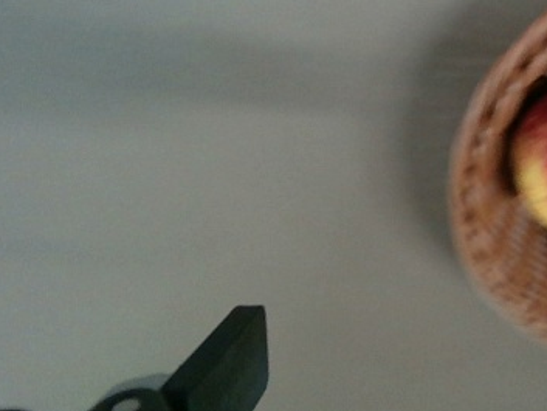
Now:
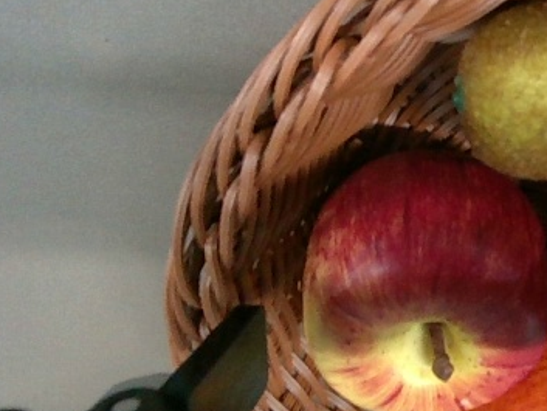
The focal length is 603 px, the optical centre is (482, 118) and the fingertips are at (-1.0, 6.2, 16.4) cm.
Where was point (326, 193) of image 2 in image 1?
[520, 112]
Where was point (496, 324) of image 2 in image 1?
out of view
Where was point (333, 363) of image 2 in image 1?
[543, 194]
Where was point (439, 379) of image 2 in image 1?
out of view
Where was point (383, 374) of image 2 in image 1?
out of view
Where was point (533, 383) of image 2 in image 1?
out of view
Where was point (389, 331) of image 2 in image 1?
out of view
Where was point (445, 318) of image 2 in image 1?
out of view
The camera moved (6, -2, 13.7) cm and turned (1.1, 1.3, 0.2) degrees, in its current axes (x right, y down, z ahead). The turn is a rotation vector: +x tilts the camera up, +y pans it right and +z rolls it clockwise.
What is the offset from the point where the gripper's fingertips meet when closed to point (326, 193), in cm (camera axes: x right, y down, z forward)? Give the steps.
Same point in image 1: (520, 112)
Lens distortion: small
Corrected for the turn = (520, 112) rotated by (-1.1, -1.3, -0.2) degrees = (506, 123)
Disparity in x = 506 - 326 = 180 px
Pixels from centre = 506 - 482 = 24 px
Depth = (focal length * move right - pixels from centre * move ahead) / disparity = (603 * 6 - 24 * 13.7) / 180 = (3618 - 328.8) / 180 = 3289.2 / 180 = 18.3 cm
Right of the camera = (x - centre x) * depth / focal length = (326 - 482) * 18.3 / 603 = -4.7 cm
Down from the camera = (y - centre y) * depth / focal length = (193 - 118) * 18.3 / 603 = 2.3 cm
Offset = (right, down, depth) - fingertips = (-4.7, 2.3, 18.3) - (-1.0, 6.2, 16.4) = (-3.7, -3.9, 1.9) cm
Between the fingers? no
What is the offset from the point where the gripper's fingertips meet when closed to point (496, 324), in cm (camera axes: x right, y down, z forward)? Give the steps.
Same point in image 1: out of view, so can't triangulate
Depth by eye: about 14.9 cm
Right of the camera = (x - centre x) * depth / focal length = (496 - 482) * 14.9 / 603 = 0.3 cm
Down from the camera = (y - centre y) * depth / focal length = (324 - 118) * 14.9 / 603 = 5.1 cm
Offset = (right, down, depth) - fingertips = (0.3, 5.1, 14.9) - (-1.0, 6.2, 16.4) = (1.3, -1.1, -1.5) cm
Between the fingers? maybe
